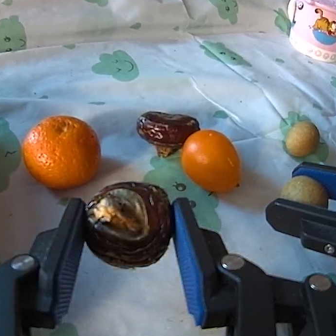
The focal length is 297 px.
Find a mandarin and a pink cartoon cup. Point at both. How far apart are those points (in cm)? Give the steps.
Mandarin: at (62, 152), depth ≈ 15.7 cm
Pink cartoon cup: at (323, 23), depth ≈ 30.5 cm
Offset across the image ≈ 32.7 cm
Depth offset = 30.5 - 15.7 = 14.8 cm
Straight-line distance = sqrt(offset across the image^2 + depth offset^2) = sqrt(32.7^2 + 14.8^2) = 35.9 cm
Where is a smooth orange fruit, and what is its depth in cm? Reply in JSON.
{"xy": [210, 159], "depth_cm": 16.3}
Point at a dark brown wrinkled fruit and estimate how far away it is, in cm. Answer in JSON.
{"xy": [129, 231], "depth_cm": 10.2}
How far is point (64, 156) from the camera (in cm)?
15.7
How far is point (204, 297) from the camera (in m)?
0.068
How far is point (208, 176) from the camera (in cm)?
16.4
